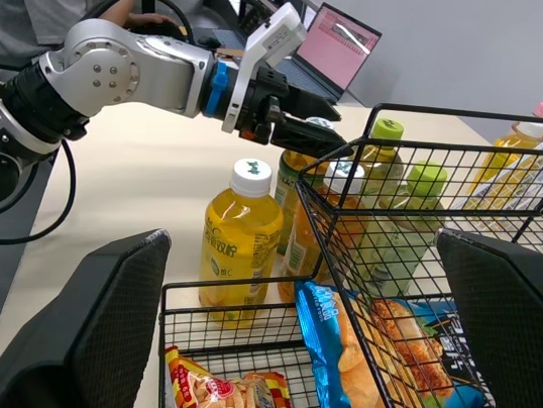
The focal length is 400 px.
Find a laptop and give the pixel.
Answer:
(339, 45)

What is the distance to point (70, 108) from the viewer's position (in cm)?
31.7

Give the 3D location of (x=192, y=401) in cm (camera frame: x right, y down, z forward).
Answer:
(-5.1, 12.8, 25.4)

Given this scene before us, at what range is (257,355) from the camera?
0.358 metres

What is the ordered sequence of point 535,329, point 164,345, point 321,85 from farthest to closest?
point 321,85 → point 164,345 → point 535,329

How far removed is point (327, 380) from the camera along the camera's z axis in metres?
0.258

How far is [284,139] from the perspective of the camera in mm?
352

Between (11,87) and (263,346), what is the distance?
1.002 ft

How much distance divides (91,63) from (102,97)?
1.15 inches

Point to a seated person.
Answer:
[31, 0]

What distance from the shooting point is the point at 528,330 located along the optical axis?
67mm

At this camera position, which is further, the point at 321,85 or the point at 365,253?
the point at 321,85

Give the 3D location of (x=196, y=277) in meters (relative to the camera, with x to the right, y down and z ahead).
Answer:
(-0.079, 0.077, 0.415)

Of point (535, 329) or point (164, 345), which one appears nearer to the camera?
point (535, 329)

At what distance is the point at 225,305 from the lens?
0.353 m

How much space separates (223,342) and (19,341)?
0.322m

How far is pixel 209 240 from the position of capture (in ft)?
1.048

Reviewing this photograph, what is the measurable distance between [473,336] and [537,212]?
32.7 cm

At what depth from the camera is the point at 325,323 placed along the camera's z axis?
286mm
